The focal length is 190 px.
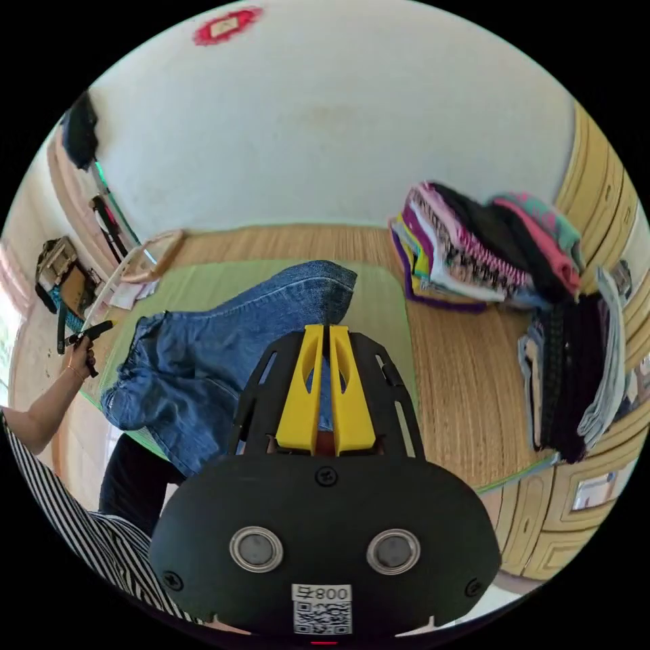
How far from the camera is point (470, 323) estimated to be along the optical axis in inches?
22.79

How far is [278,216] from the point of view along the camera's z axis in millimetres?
850

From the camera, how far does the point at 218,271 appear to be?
2.436 feet

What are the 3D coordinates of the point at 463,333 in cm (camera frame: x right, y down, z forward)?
(48.0, 0.6, 56.3)

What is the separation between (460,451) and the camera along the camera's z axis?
1.254ft

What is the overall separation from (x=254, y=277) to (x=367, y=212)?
0.609 meters

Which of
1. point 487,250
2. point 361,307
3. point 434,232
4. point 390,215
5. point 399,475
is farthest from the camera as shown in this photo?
point 390,215

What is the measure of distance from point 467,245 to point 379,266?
38.5cm

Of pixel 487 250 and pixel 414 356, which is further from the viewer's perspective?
pixel 414 356

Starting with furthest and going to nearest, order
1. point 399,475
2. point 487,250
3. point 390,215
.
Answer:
point 390,215 > point 487,250 > point 399,475

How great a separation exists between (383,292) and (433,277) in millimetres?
198

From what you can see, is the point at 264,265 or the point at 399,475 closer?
the point at 399,475

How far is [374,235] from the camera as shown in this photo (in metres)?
0.822

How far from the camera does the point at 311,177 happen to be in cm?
67.3

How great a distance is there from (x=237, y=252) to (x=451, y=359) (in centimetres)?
98.9

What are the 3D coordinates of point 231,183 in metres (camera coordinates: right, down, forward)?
(-0.472, -0.725, 0.685)

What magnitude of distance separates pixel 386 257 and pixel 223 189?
0.876 m

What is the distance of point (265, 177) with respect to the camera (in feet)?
2.197

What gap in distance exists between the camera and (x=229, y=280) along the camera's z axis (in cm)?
71.1

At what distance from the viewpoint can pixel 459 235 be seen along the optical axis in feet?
1.177

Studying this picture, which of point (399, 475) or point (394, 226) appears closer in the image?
point (399, 475)

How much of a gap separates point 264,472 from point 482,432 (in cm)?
64.9

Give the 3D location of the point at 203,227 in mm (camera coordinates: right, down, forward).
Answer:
(-745, -624, 888)
